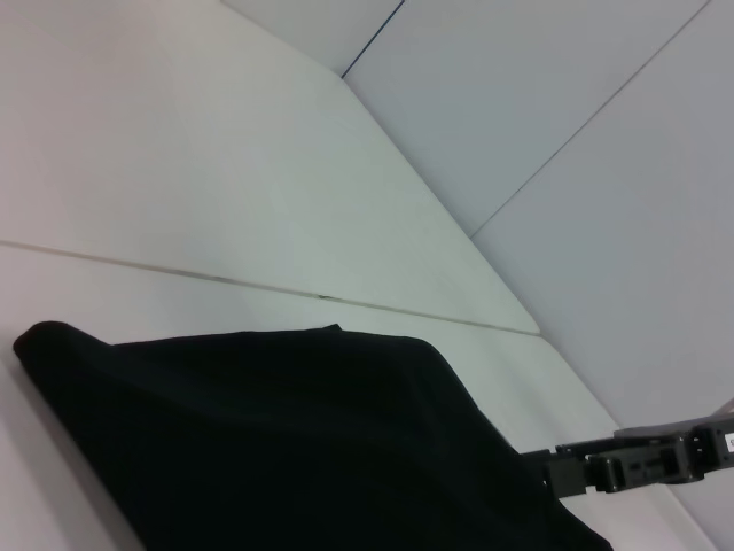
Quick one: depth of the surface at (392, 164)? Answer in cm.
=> ~100.6 centimetres
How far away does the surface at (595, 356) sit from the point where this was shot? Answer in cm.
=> ~89.6 centimetres
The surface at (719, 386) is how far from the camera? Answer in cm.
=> ~81.1 centimetres
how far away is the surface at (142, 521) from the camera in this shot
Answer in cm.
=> ~28.9 centimetres
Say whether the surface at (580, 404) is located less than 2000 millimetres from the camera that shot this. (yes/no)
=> yes
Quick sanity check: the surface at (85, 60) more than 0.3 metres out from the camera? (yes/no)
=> yes
